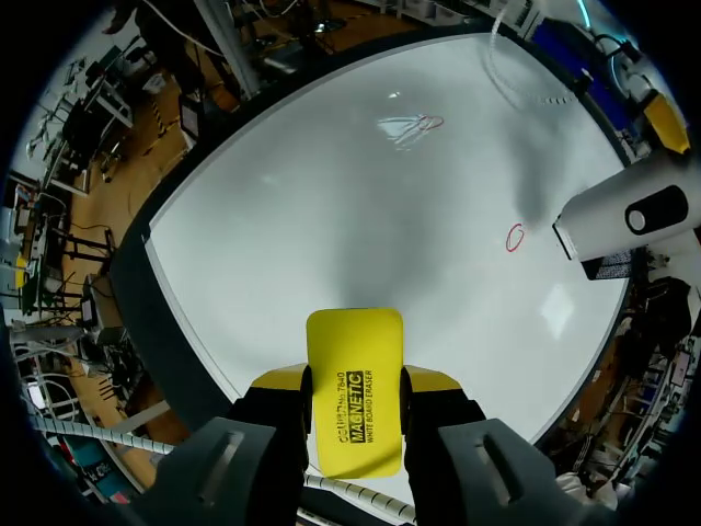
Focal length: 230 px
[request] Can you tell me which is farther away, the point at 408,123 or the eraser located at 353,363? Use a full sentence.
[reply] Measured from the camera, the farther of the point at 408,123 and the eraser located at 353,363 is the point at 408,123.
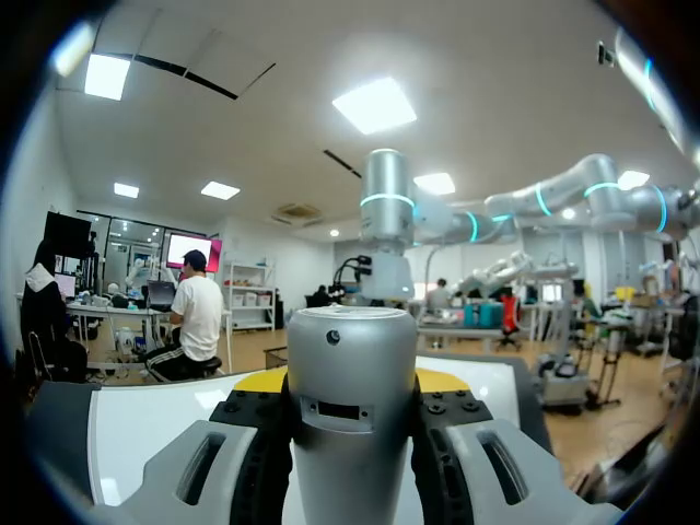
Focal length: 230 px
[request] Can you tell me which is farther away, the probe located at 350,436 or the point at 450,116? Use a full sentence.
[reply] Measured from the camera, the farther of the probe located at 350,436 and the point at 450,116 is the point at 450,116.
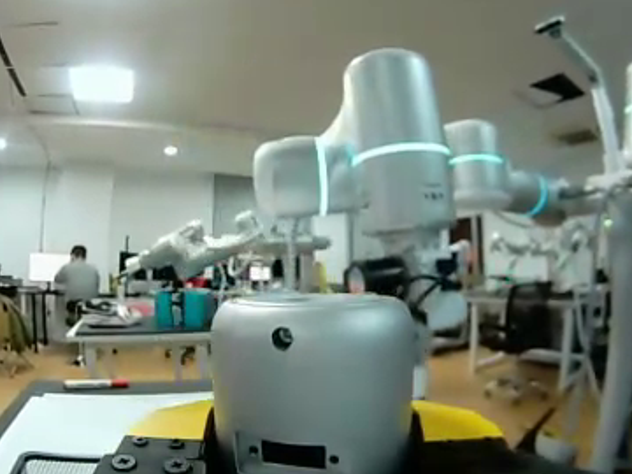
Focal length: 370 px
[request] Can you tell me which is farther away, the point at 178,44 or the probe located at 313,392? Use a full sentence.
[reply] Measured from the camera, the farther of the point at 178,44 and the probe located at 313,392 is the point at 178,44.
